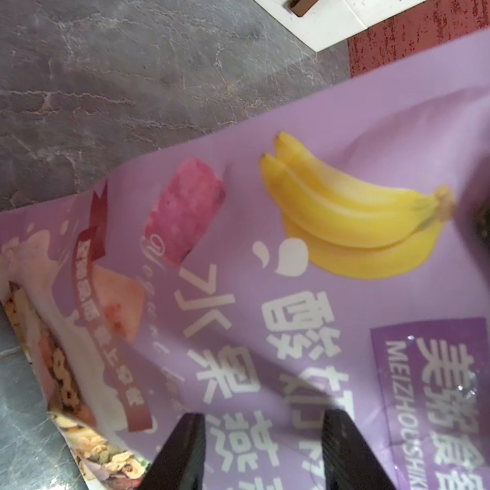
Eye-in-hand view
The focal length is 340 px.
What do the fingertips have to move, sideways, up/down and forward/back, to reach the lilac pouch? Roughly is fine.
right: 0 cm, up: 4 cm, forward: 1 cm
